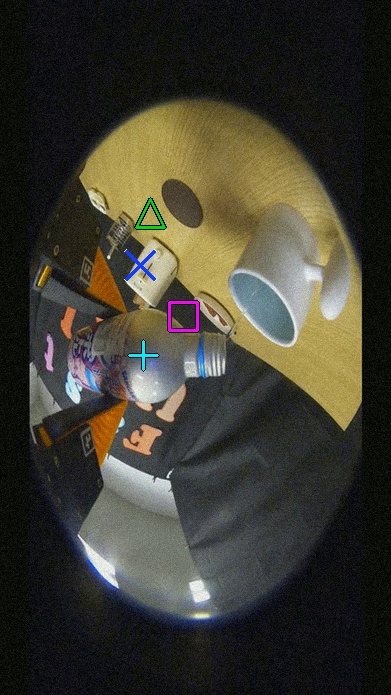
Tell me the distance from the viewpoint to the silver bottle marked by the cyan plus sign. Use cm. 8.9
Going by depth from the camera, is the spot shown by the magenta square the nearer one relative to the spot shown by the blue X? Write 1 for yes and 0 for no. 0
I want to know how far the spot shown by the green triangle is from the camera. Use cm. 30.4
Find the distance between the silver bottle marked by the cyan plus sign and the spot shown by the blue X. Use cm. 46.4
